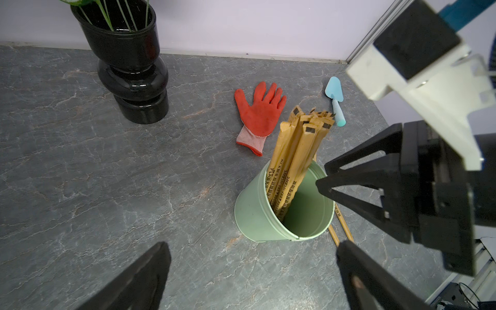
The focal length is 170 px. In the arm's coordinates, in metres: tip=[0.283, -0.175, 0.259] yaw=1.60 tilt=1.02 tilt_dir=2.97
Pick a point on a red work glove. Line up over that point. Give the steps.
Red work glove: pixel (260, 114)
Going straight down, the gripper lands at: (205, 256)
Gap right in the picture ≈ 0.102 m
Gap up in the picture ≈ 0.301 m
Picture right, in the arm's axes = (cos(yaw), sin(yaw)) = (cos(1.60), sin(1.60)) = (-0.029, 1.000)
Picture up, in the arm's axes = (-sin(yaw), cos(yaw)) = (-1.000, -0.029)
Move = gap right × picture right + gap up × picture up = 0.102 × (-0.029, 1.000) + 0.301 × (-1.000, -0.029) = (-0.304, 0.093) m
New position = tip + move = (0.283, -0.175) + (-0.304, 0.093) = (-0.021, -0.082) m
Distance to move = √((-0.304)² + 0.093²) = 0.318 m
Lined up already (within 0.02 m)? 0.318 ≥ 0.02, so no
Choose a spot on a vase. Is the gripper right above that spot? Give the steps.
Vase: pixel (133, 73)
Going straight down, the gripper lands at: (205, 256)
Gap right in the picture ≈ -0.149 m
Gap up in the picture ≈ 0.230 m
Picture right, in the arm's axes = (cos(yaw), sin(yaw)) = (cos(1.60), sin(1.60)) = (-0.029, 1.000)
Picture up, in the arm's axes = (-sin(yaw), cos(yaw)) = (-1.000, -0.029)
Move = gap right × picture right + gap up × picture up = -0.149 × (-0.029, 1.000) + 0.230 × (-1.000, -0.029) = (-0.226, -0.156) m
New position = tip + move = (0.283, -0.175) + (-0.226, -0.156) = (0.057, -0.331) m
Distance to move = √((-0.226)² + (-0.156)²) = 0.275 m
Lined up (within 0.02 m)? 0.275 ≥ 0.02, so no
